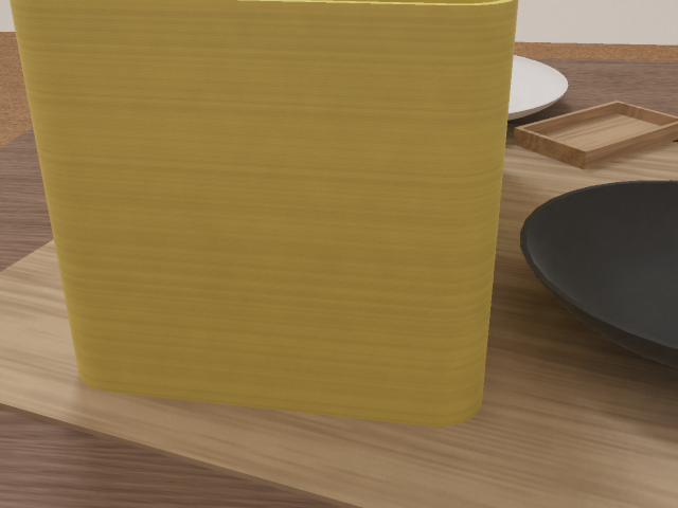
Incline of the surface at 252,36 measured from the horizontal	90 deg
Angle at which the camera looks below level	27 deg
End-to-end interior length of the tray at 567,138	107 millimeters
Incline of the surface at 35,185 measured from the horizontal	0 deg
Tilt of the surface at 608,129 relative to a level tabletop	0 deg
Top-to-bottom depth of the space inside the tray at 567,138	9 millimeters
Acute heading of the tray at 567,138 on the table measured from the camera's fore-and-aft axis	55 deg
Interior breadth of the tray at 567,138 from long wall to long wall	56 millimeters
